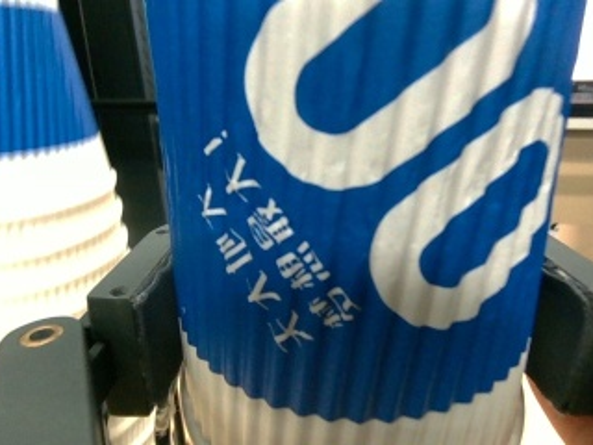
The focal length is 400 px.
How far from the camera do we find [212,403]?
0.07 metres

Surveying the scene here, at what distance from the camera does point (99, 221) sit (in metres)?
0.18

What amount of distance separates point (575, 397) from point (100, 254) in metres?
0.18

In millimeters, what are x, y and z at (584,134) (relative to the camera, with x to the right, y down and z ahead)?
(973, -298, 1321)

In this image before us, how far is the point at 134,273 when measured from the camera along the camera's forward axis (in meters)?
0.07

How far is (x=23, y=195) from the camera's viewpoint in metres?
0.16

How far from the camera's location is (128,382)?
7.1cm

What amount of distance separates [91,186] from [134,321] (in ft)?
0.43

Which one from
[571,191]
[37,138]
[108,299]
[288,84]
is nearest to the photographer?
[288,84]

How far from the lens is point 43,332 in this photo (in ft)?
0.22

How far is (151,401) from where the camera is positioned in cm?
7.3

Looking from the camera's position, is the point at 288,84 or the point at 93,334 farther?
the point at 93,334

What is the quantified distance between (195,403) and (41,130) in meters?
0.14

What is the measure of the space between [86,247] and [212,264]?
0.479ft

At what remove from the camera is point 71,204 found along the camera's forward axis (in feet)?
0.55

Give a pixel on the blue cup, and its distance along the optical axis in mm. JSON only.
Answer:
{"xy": [362, 223], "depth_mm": 49}

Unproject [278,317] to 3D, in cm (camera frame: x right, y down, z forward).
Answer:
(-0.2, 1.3, 5.5)
